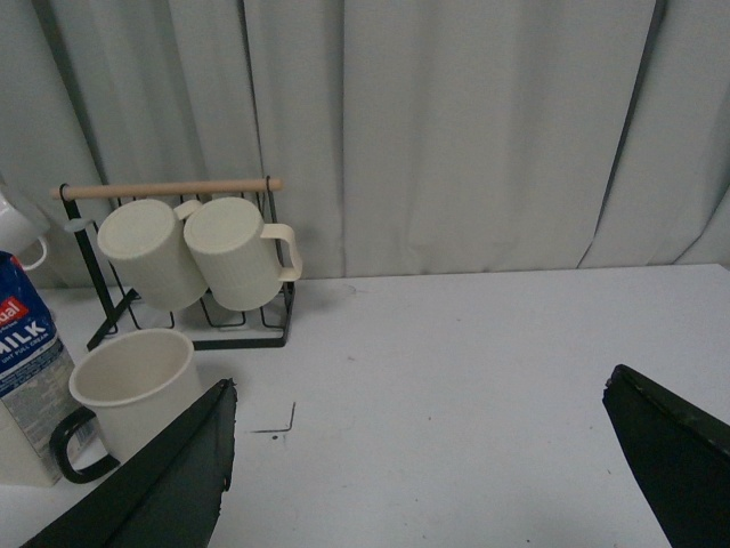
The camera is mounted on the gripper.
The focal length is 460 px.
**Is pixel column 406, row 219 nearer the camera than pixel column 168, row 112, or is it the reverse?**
Pixel column 168, row 112.

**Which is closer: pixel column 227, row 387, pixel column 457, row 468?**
Pixel column 227, row 387.

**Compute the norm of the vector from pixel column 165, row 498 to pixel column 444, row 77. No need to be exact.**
Approx. 50 cm.

